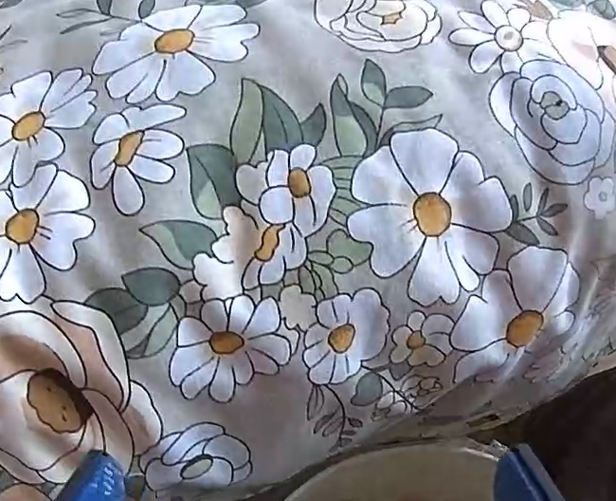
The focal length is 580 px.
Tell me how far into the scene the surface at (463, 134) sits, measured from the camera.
About 0.255 meters.
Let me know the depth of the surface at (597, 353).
About 0.412 meters.
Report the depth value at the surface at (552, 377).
About 0.349 meters.
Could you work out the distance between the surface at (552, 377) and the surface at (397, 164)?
About 0.197 meters.
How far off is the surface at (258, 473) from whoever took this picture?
About 0.264 meters.
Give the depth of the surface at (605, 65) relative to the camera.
About 0.280 meters.
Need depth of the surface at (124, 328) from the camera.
About 0.222 meters.
